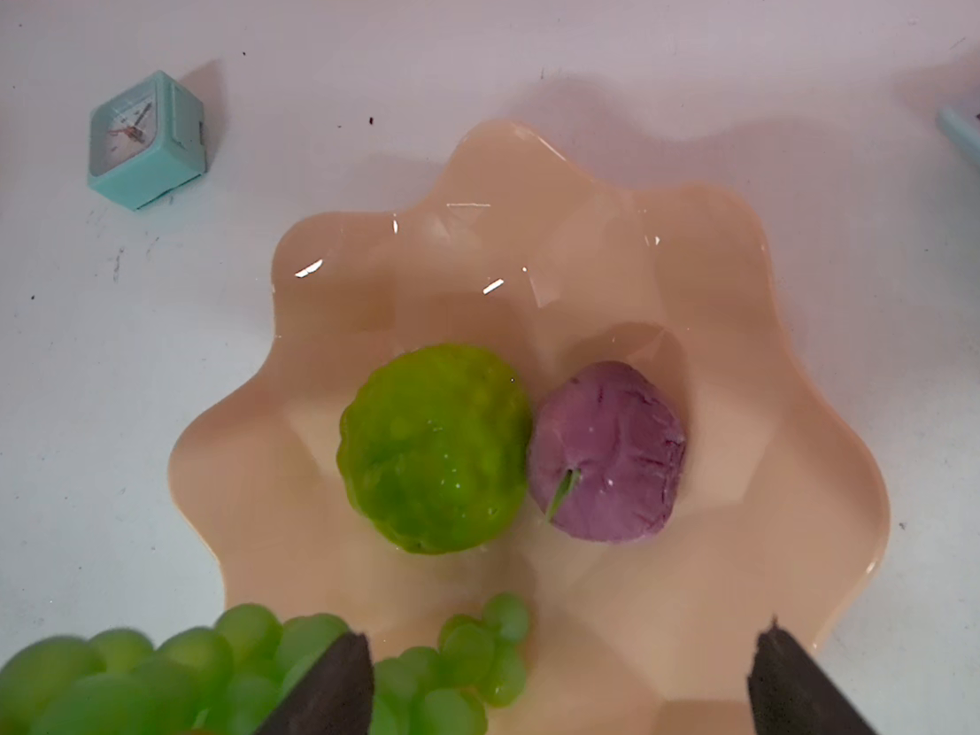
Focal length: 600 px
Tell me how far into the scene the bowl sits, measured from the camera. Approximately 25.0 centimeters.
Now find how far the mauve ball at (609, 431) is from the bowl at (562, 269). Approximately 7.7 centimeters.
What would you say the width of the mauve ball is? Approximately 5.2 centimeters.
